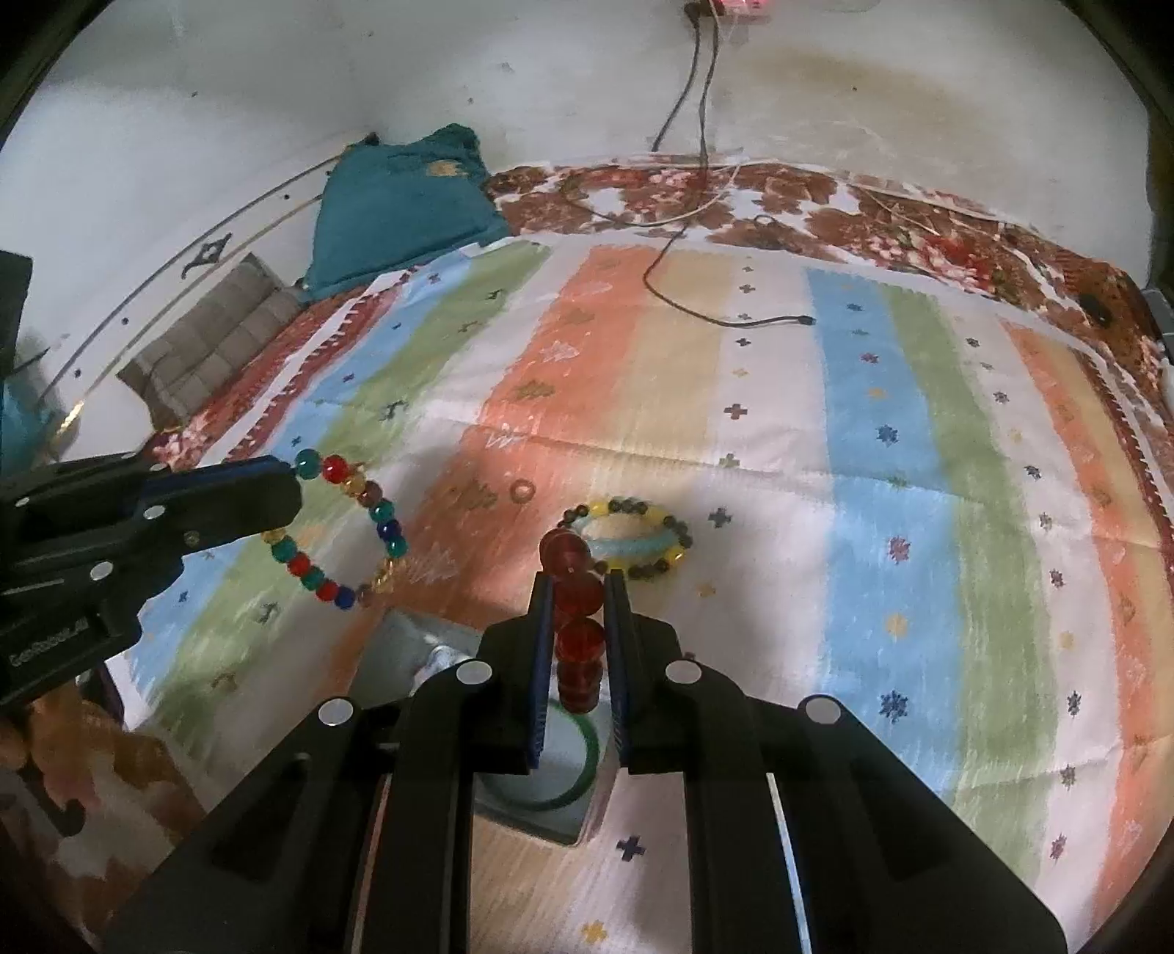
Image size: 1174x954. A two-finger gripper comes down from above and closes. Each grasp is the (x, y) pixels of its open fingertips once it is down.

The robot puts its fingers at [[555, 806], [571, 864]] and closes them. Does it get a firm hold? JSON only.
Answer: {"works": true}

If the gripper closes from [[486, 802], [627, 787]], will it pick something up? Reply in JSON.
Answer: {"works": false, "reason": "slips"}

